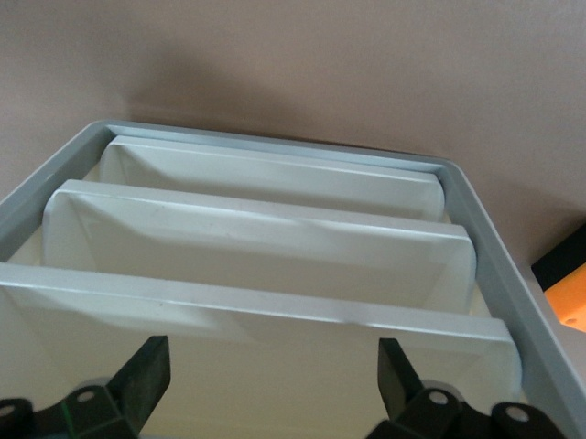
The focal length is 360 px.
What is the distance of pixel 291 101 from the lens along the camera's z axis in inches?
10.18

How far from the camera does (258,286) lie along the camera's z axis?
0.815 ft

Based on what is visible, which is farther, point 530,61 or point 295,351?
point 530,61

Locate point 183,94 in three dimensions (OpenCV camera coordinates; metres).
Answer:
(-0.084, -0.096, 0.263)

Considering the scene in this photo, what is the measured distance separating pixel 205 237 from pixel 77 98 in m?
0.163

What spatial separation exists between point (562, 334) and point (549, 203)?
196mm

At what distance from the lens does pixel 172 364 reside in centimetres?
19.3

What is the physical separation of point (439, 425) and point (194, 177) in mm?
231

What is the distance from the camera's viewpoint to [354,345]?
0.168 metres

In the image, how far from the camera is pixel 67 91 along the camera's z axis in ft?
0.887

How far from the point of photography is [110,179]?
0.258 metres

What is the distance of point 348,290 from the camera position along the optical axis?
24.3 centimetres

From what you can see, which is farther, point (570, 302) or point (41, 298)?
point (570, 302)

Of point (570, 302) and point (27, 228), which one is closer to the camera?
point (27, 228)

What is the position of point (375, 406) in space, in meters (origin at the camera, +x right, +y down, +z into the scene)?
(0.047, 0.107, 0.206)

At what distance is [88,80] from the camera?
0.263 meters

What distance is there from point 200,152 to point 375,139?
5.22 inches

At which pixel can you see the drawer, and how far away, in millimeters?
(257, 310), 158 millimeters
